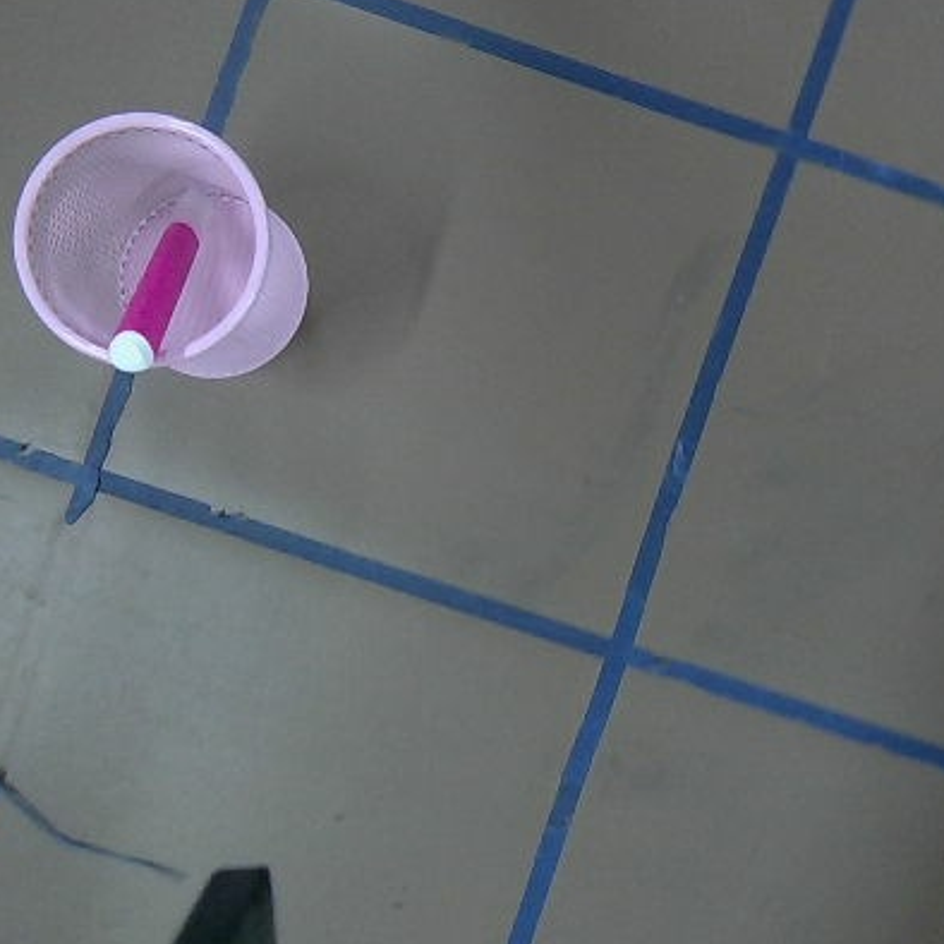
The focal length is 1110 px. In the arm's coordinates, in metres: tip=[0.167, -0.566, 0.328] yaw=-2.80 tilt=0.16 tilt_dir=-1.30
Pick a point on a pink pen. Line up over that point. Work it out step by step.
Pink pen: pixel (147, 317)
Spot straight below the gripper: (545, 653)
Gap right in the picture ≈ -0.138 m
Gap up in the picture ≈ 0.130 m
Picture right, in the arm's axes = (cos(yaw), sin(yaw)) = (cos(-2.80), sin(-2.80)) = (-0.942, -0.335)
Picture up, in the arm's axes = (-sin(yaw), cos(yaw)) = (0.335, -0.942)
Move = gap right × picture right + gap up × picture up = -0.138 × (-0.942, -0.335) + 0.130 × (0.335, -0.942) = (0.174, -0.076) m
New position = tip + move = (0.167, -0.566) + (0.174, -0.076) = (0.341, -0.642) m
Distance to move = √(0.174² + (-0.076)²) = 0.190 m
Lined up already (within 0.02 m)? 0.190 ≥ 0.02, so no
